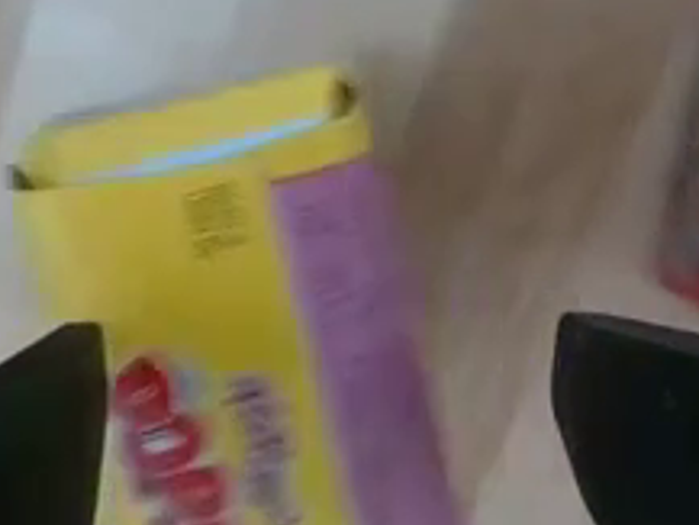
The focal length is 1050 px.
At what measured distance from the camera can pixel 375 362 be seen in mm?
114

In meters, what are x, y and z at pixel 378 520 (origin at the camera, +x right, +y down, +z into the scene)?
(0.003, 0.028, 0.118)

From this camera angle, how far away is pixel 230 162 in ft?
0.35

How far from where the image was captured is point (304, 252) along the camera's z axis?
0.362 ft

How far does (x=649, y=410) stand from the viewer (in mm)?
89

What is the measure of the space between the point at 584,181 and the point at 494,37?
0.125 ft

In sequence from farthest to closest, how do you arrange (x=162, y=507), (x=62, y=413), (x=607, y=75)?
(x=607, y=75), (x=162, y=507), (x=62, y=413)

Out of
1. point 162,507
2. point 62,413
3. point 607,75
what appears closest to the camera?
point 62,413

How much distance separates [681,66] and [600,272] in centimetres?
4.9

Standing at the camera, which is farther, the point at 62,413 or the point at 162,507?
the point at 162,507

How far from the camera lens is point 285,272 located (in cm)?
11.1

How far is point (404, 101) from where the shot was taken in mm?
233

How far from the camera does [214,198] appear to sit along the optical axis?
0.11 m

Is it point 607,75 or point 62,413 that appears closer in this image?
point 62,413

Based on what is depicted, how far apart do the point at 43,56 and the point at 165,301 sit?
13.5cm

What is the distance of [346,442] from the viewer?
0.379 feet

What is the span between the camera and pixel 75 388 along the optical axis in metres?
0.09

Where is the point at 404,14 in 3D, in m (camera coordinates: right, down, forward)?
(0.011, -0.055, 0.228)

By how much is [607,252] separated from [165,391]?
5.97 inches

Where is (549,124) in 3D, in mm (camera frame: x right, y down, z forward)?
(43, -31, 235)

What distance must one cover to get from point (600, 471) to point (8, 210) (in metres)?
0.17
